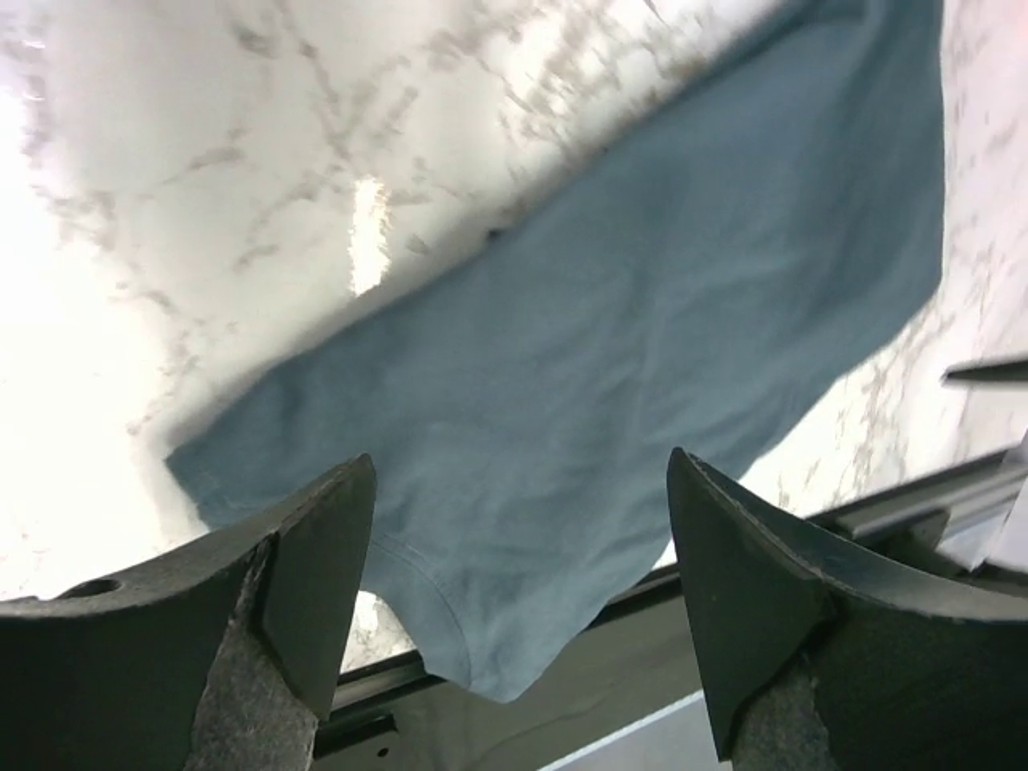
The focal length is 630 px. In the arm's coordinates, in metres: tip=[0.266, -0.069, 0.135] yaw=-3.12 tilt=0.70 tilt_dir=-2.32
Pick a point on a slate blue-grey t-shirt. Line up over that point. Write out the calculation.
Slate blue-grey t-shirt: at (747, 244)
Spot straight below the gripper: (365, 333)
Error right in the image: about 0.195 m
Error up in the image: about 0.018 m
Image right, in the arm's axes = (cos(yaw), sin(yaw)) = (cos(-3.12), sin(-3.12)) = (-1.000, -0.022)
Image up, in the arm's axes = (-sin(yaw), cos(yaw)) = (0.022, -1.000)
Move = error right * image right + error up * image up = 0.195 * (-1.000, -0.022) + 0.018 * (0.022, -1.000) = (-0.195, -0.022) m
New position = tip + move = (0.266, -0.069) + (-0.195, -0.022) = (0.071, -0.091) m
Length of the move = sqrt((-0.195)^2 + (-0.022)^2) = 0.196 m
Lined up before moving (within 0.02 m)? 0.196 >= 0.02, so no
